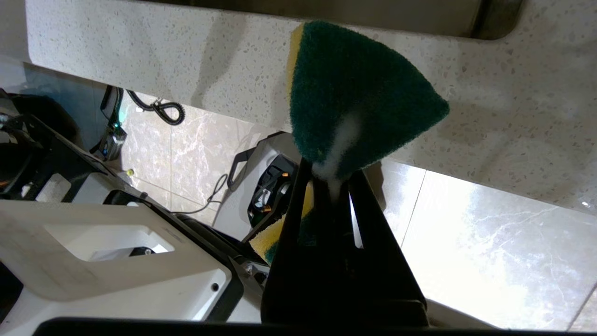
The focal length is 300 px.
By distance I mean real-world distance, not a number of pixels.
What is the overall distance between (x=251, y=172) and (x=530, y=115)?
0.93 metres

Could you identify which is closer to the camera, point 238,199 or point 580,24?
point 580,24

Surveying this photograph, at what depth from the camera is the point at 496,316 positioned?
1060 mm

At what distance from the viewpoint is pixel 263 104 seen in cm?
29.2

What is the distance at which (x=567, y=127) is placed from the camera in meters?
0.20

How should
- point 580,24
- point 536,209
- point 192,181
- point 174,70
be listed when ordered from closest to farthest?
point 580,24, point 174,70, point 536,209, point 192,181

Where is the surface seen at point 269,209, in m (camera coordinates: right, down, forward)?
(-0.114, 0.158, 1.115)

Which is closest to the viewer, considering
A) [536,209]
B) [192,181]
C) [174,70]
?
[174,70]

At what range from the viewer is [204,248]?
446 mm

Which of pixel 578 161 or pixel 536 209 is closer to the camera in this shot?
pixel 578 161

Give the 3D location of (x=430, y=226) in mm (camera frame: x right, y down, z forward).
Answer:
(486, 220, 1105)

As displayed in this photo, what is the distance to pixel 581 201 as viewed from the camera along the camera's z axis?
0.677 feet

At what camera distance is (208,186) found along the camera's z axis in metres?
1.50

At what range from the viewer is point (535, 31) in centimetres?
19.6

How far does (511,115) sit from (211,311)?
404mm

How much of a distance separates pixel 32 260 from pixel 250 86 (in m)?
0.23

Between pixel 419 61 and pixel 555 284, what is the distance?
115.1 cm

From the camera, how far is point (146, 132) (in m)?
1.61

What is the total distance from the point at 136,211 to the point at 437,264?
1.06 m

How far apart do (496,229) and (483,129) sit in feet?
3.21

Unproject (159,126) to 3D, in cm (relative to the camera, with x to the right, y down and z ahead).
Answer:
(-73.6, -21.5, 156.0)

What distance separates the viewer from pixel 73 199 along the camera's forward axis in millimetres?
469

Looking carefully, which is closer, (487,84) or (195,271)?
(487,84)
